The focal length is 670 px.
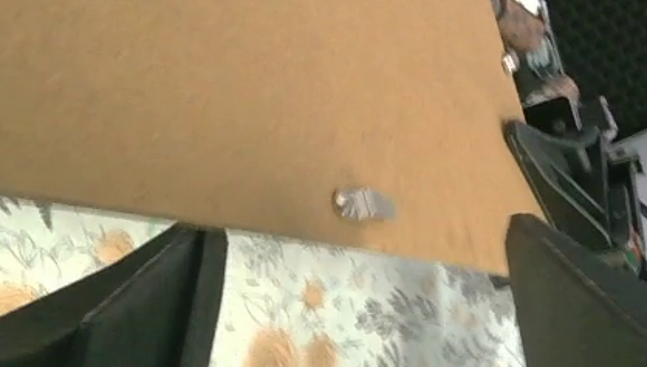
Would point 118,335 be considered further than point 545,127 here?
No

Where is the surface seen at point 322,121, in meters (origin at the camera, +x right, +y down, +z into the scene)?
(0.000, -0.017, 0.178)

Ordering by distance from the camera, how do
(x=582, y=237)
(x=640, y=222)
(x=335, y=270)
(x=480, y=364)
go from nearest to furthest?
1. (x=582, y=237)
2. (x=640, y=222)
3. (x=335, y=270)
4. (x=480, y=364)

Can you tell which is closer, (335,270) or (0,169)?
(0,169)

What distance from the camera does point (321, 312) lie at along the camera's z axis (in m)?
0.414

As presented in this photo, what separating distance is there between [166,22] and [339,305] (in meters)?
0.312

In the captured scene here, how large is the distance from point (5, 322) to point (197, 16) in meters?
0.083

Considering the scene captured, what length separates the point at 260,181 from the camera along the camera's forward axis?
5.91 inches

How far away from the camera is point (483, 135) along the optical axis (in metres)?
0.275

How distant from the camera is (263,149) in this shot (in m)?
0.154

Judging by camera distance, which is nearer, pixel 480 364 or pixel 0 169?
pixel 0 169

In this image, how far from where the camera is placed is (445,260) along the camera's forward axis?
0.679ft

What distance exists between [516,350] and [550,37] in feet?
1.049

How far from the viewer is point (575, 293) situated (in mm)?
97

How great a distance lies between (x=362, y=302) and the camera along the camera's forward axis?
447 mm

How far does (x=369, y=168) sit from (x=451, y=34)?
120mm

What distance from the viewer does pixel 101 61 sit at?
12.5 centimetres

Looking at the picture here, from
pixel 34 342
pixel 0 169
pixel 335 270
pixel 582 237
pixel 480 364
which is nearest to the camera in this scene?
pixel 34 342

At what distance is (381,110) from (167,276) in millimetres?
113

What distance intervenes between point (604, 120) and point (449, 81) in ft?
0.670

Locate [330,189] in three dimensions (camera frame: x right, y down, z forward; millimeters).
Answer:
(2, 1, 171)

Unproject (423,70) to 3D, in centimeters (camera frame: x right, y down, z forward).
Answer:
(3.8, -4.3, 24.6)

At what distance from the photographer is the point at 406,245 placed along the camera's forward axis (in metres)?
0.192
